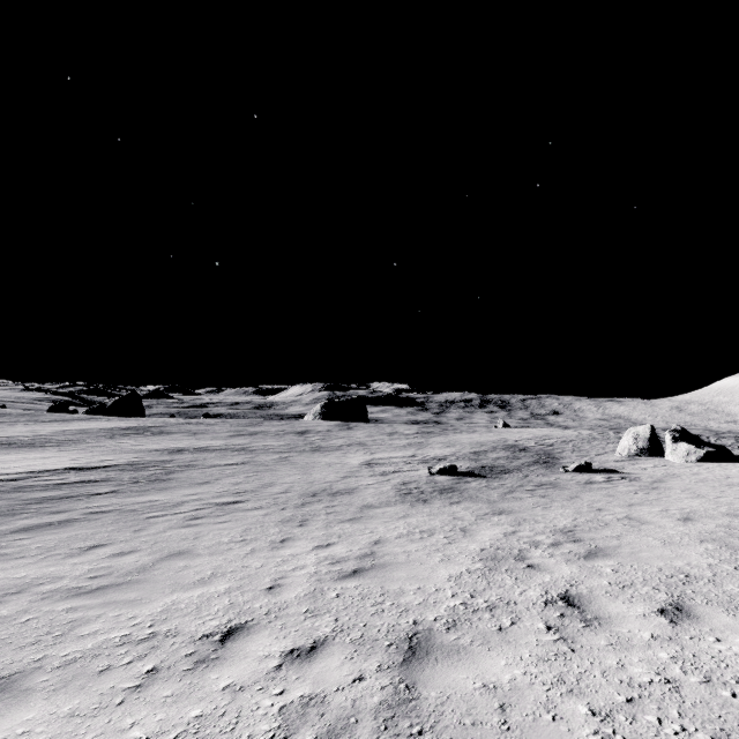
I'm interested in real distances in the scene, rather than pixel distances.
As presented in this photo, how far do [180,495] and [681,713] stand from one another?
14628mm

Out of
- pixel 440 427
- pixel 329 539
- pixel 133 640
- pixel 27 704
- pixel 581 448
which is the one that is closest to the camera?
pixel 27 704

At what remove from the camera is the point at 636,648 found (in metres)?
3.50

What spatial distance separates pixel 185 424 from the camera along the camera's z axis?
5688 centimetres

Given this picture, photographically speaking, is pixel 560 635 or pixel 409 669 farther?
pixel 560 635

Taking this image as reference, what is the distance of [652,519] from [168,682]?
10132mm

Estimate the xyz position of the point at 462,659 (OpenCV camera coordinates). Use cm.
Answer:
(89, 278, 353)

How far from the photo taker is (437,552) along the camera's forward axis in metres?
6.97

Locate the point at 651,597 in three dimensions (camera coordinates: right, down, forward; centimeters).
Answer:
(348, 281, 455)

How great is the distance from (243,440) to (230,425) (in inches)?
815

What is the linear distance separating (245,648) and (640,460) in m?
26.8

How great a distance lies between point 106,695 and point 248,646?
127 centimetres

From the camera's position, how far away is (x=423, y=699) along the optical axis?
3.03 meters

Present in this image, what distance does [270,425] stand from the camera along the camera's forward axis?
57562 mm

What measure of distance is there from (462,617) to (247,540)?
5.63 metres

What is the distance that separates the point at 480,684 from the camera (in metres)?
3.15

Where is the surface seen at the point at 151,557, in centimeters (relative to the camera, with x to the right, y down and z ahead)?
(-434, 375, 738)

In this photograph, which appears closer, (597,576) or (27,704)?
(27,704)

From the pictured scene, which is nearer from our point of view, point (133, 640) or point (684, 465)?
point (133, 640)

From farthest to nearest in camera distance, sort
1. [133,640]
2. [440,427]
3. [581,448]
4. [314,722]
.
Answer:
[440,427]
[581,448]
[133,640]
[314,722]

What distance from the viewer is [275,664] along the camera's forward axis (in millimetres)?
3664

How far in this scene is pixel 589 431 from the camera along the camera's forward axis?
44.2 metres

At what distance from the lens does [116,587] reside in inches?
234
